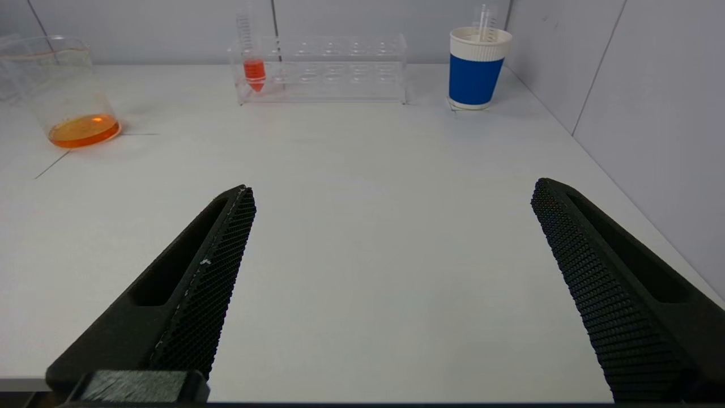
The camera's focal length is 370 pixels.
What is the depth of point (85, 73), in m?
0.402
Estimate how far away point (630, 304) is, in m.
0.077
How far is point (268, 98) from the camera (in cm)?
52.7
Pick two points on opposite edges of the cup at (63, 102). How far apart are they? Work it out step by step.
Actual size ~ 13.6 cm
Opposite edges: (36, 37), (81, 145)
Size in pixels = sqrt((81 - 36)**2 + (145 - 37)**2) = 117 px
